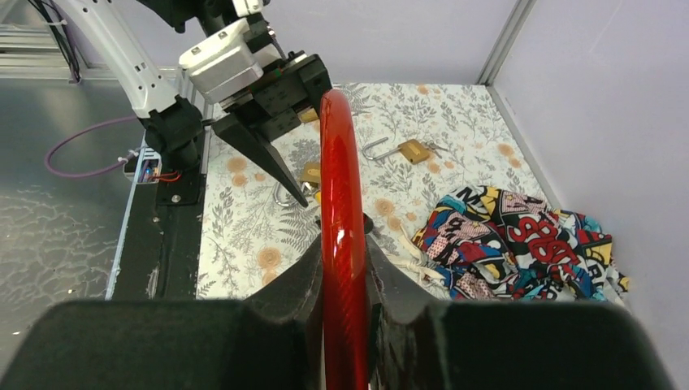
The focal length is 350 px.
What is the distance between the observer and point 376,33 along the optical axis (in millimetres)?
847

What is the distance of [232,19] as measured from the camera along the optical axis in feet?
0.99

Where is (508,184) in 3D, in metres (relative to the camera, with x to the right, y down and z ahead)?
(0.350, -0.033, 0.764)

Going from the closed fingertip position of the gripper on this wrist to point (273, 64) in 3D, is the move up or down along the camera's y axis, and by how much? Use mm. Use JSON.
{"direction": "up", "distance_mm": 118}

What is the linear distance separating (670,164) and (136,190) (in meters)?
0.89

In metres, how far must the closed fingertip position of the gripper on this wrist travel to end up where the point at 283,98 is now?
0.18

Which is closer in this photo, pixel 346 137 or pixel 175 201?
pixel 346 137

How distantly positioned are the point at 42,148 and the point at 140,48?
335 mm

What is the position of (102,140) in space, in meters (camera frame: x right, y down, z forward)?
(-0.484, -0.116, 0.687)

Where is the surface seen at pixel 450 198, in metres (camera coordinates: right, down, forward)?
(0.199, -0.001, 0.682)

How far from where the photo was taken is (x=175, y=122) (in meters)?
0.57

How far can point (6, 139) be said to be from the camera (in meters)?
0.66

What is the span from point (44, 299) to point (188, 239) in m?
0.21

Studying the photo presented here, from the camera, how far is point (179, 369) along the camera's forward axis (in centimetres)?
3.1

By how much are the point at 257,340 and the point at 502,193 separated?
713 millimetres

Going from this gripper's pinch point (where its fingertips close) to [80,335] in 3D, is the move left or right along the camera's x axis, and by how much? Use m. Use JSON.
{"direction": "left", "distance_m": 0.024}

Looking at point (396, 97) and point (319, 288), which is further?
point (396, 97)

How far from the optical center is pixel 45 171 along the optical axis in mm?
631

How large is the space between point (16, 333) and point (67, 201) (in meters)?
0.22

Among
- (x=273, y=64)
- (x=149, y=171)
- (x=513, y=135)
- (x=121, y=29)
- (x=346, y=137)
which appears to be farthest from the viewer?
(x=513, y=135)

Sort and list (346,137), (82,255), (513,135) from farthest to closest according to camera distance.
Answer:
(513,135) → (82,255) → (346,137)

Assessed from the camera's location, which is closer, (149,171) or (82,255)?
(82,255)

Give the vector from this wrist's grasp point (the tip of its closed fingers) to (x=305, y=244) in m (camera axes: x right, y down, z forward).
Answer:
(-0.074, 0.062, 0.469)

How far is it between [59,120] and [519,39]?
3.430 feet

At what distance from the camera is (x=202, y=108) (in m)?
0.66

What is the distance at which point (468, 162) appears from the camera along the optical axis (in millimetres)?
783

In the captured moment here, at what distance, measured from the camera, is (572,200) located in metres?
0.73
